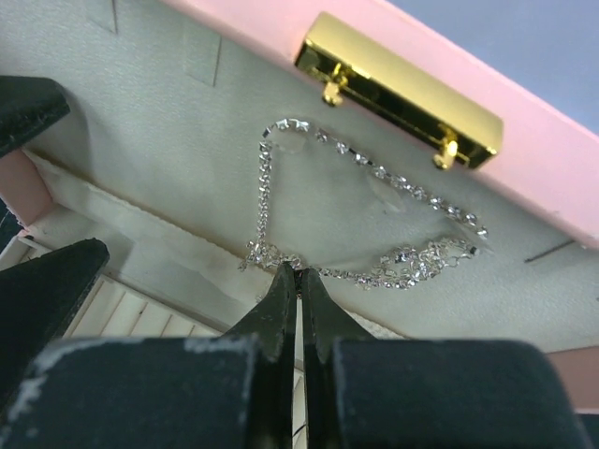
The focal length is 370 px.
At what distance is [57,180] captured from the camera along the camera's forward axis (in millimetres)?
164

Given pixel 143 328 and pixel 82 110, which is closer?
pixel 82 110

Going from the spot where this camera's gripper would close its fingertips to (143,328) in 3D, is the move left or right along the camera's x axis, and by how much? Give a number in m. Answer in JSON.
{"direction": "left", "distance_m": 0.086}

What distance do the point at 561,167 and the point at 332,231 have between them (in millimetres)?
75

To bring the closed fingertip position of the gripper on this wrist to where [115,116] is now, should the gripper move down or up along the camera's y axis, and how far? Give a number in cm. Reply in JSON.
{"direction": "up", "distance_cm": 5.6}

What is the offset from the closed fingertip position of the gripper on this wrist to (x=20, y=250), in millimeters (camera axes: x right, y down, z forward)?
(-145, -8, 38)

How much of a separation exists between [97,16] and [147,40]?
12mm

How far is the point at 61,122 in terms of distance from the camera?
12.8 cm

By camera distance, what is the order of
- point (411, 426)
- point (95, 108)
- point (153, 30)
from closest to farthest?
1. point (411, 426)
2. point (153, 30)
3. point (95, 108)

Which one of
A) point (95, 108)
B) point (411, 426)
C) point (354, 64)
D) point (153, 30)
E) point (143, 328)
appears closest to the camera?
point (411, 426)

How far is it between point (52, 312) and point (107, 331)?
7.1 cm

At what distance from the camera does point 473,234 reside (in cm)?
10.1

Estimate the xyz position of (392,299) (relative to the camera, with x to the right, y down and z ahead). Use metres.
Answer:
(0.037, 0.029, 0.150)

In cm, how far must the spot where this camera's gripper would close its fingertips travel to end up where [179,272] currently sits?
8.4

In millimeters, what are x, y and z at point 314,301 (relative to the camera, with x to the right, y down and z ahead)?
(3, 21, 105)

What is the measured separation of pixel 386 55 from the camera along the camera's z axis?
53 millimetres

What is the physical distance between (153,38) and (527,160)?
87mm

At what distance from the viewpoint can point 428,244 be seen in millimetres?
113

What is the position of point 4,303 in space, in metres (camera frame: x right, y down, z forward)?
(-0.107, 0.027, 0.130)

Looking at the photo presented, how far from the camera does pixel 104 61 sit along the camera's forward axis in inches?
3.93

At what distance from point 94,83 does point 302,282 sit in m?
0.090

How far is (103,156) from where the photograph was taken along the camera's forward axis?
14.2cm

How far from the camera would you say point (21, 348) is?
121mm

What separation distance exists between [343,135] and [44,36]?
0.084m

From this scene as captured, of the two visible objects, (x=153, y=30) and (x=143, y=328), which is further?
(x=143, y=328)

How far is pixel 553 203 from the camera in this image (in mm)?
63

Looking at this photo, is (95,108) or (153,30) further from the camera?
(95,108)
